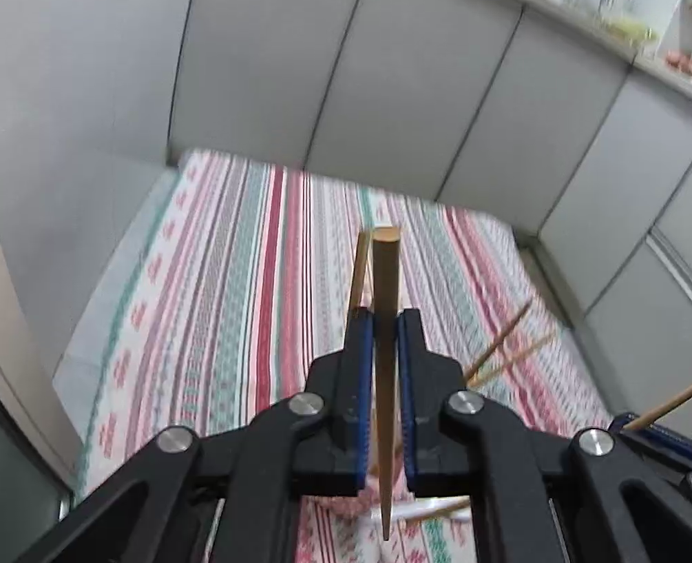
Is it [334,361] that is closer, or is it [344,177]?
[334,361]

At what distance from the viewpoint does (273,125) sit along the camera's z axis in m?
1.060

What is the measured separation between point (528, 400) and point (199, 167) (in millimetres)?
646

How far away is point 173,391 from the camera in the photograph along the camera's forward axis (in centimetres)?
45.2

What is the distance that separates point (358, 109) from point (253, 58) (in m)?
0.285

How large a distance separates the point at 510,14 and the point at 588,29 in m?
0.230

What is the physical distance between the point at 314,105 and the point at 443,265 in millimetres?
534

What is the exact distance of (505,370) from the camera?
1.978ft

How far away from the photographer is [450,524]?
41.3 centimetres

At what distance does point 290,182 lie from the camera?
81.8 cm

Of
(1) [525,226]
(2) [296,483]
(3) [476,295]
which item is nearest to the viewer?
(2) [296,483]

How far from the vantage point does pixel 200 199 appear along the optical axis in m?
0.710

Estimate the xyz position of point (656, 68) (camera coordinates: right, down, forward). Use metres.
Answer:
(0.829, -0.561, 0.945)

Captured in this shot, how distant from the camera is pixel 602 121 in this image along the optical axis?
116.6 centimetres

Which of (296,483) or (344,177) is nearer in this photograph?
(296,483)

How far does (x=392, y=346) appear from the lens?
0.375ft

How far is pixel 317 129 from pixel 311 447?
108.4 cm

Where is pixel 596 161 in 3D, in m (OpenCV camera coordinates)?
(0.761, -0.356, 1.236)

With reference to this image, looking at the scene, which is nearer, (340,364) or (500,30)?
(340,364)

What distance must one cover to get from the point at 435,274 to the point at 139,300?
1.468 feet

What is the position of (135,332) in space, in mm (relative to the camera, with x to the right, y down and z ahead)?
(-241, 62, 492)

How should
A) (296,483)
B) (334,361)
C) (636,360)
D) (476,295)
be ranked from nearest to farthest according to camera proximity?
1. (296,483)
2. (334,361)
3. (476,295)
4. (636,360)

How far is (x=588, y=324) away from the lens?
121.0 cm
